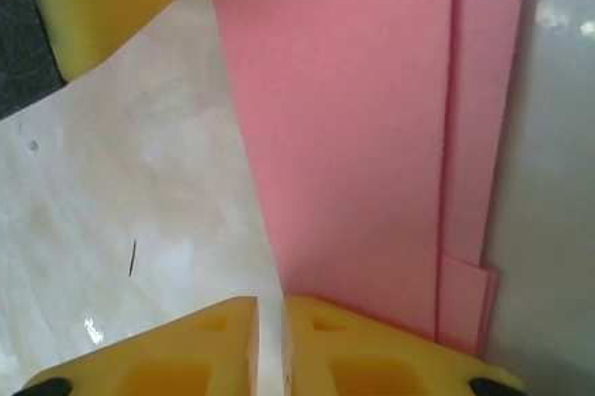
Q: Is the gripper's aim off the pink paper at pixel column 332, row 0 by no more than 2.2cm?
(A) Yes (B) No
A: B
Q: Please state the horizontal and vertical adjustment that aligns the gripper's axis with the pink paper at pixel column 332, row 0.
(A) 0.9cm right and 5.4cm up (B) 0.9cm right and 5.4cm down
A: A
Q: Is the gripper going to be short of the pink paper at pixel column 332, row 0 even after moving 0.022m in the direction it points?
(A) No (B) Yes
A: A
